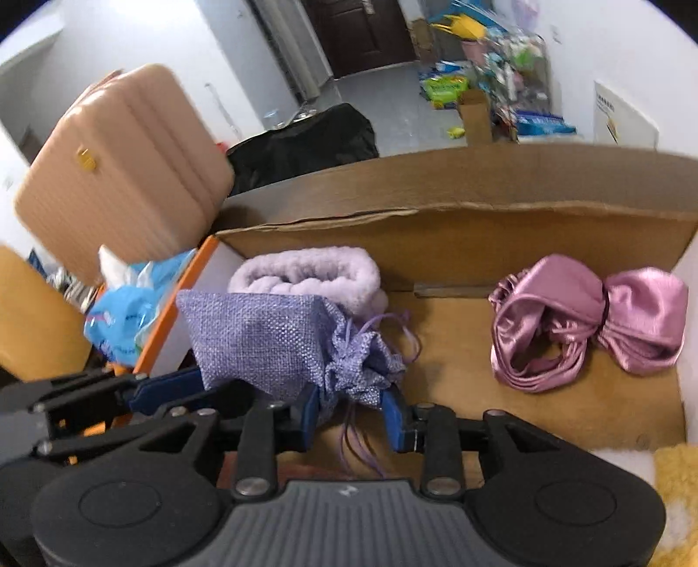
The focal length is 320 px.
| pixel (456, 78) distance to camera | 179.0 cm. |
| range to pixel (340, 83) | 338.9 cm. |
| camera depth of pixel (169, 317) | 18.5 cm. |
